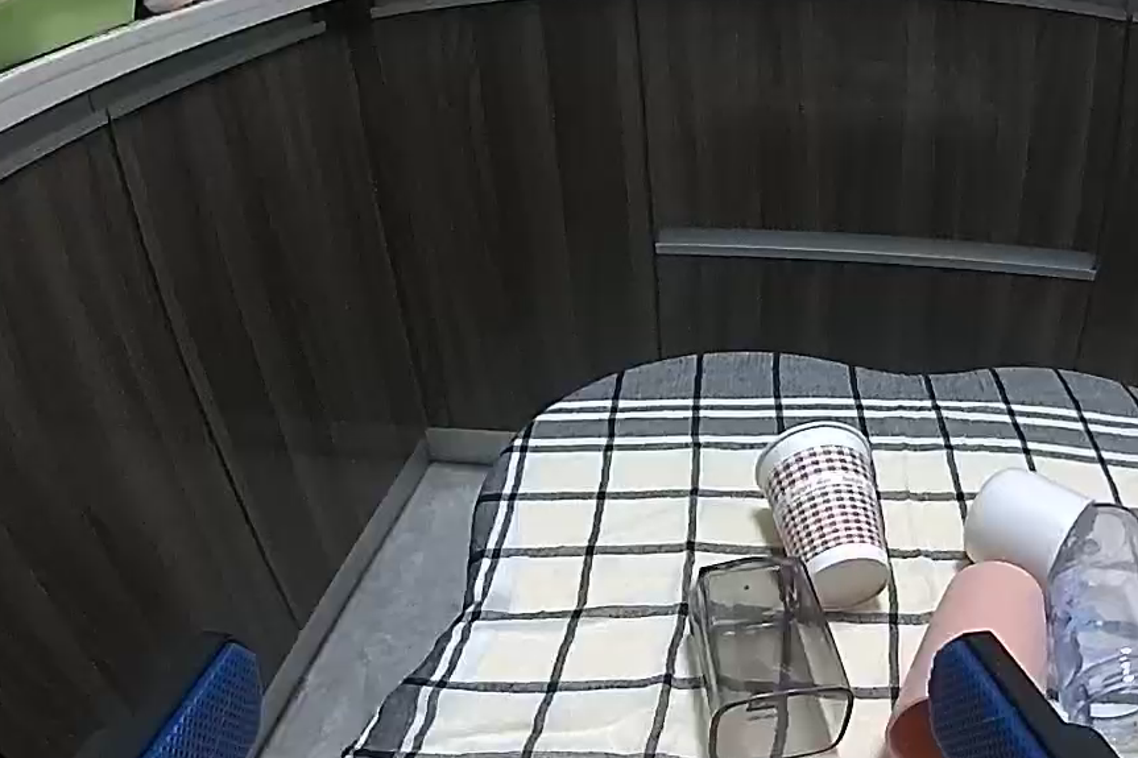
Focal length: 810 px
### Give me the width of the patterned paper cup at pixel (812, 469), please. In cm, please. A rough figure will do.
around 6 centimetres

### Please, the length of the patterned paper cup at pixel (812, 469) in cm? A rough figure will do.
around 11 centimetres

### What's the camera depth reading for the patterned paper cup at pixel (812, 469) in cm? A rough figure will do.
around 45 centimetres

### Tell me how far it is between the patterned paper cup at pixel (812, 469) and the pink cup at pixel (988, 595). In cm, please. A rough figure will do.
around 13 centimetres

